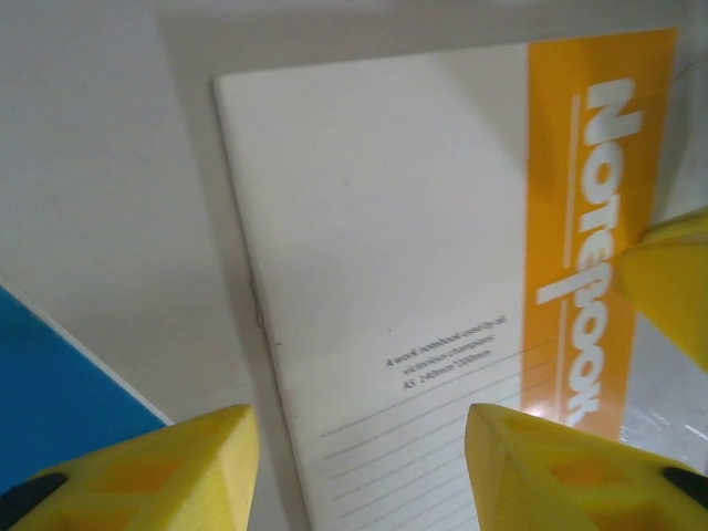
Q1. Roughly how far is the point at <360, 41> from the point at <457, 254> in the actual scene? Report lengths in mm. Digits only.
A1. 60

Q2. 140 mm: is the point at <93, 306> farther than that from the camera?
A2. no

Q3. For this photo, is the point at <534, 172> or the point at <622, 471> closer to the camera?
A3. point at <622, 471>

